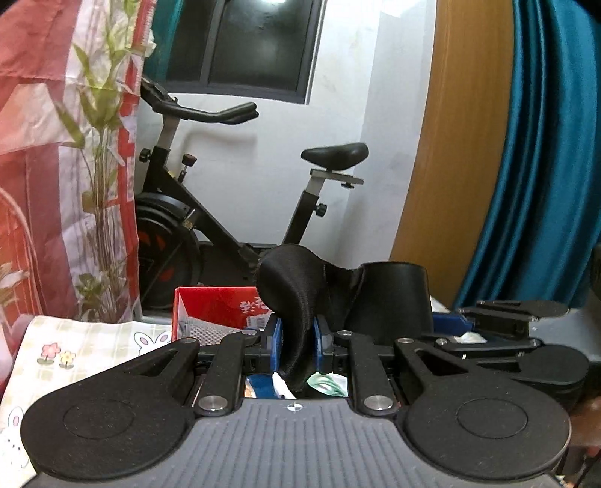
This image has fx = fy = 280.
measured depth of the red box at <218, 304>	391mm
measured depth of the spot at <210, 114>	681mm
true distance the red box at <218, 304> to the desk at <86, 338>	268mm
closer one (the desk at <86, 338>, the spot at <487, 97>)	the desk at <86, 338>
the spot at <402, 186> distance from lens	867mm
